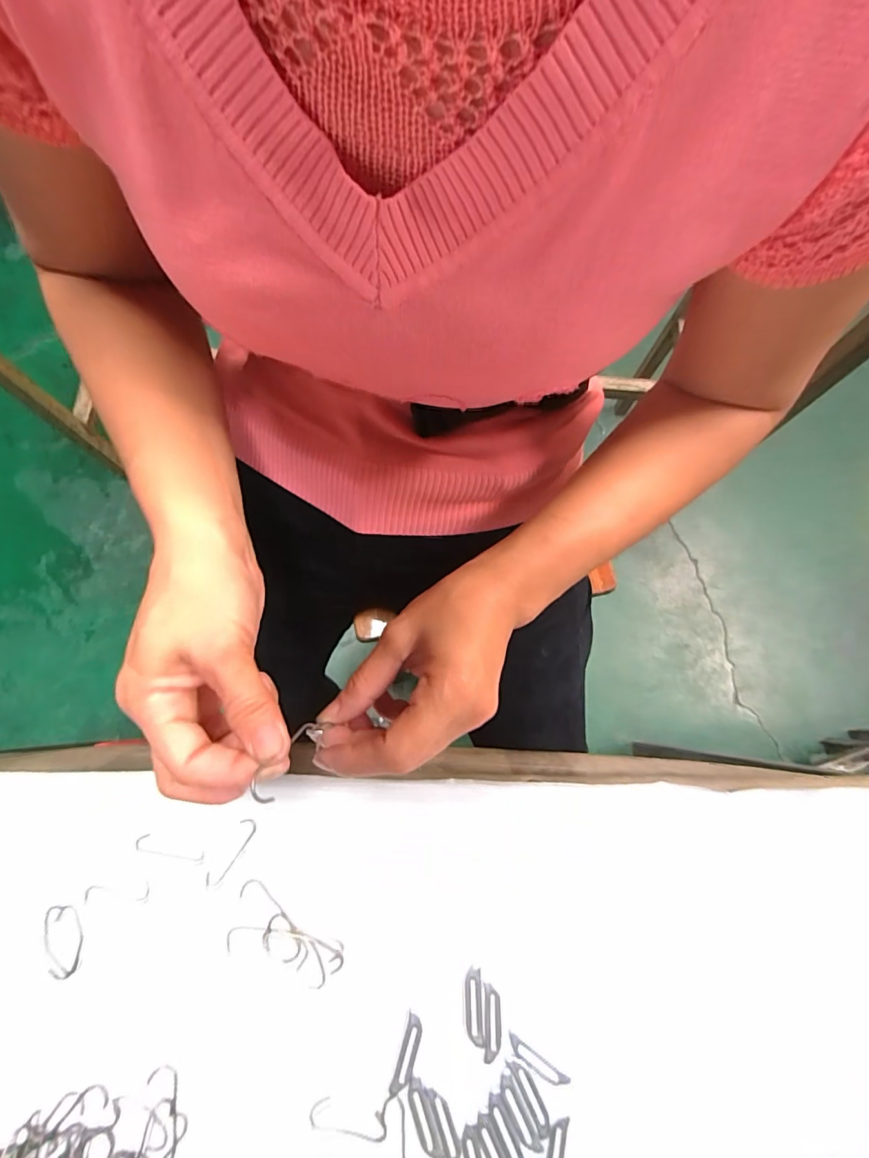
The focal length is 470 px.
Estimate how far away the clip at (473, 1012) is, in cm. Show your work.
Edge pixels: (473, 967), (476, 1047)
True size ≈ 4.6 cm
Apparent size = √((476 - 473)² + (1047 - 967)²) = 80 px
Distance = focal length × true size / apparent size = 470 × 4.6 / 80 = 27.0 cm
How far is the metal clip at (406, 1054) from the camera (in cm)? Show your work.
Edge pixels: (417, 1015), (395, 1095)
True size ≈ 4.7 cm
Apparent size = √((417 - 395)² + (1095 - 1015)²) = 83 px
Distance = focal length × true size / apparent size = 470 × 4.7 / 83 = 26.6 cm
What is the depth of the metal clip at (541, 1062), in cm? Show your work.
Edge pixels: (509, 1037), (568, 1084)
True size ≈ 4.3 cm
Apparent size = √((568 - 509)² + (1084 - 1037)²) = 75 px
Distance = focal length × true size / apparent size = 470 × 4.3 / 75 = 26.9 cm
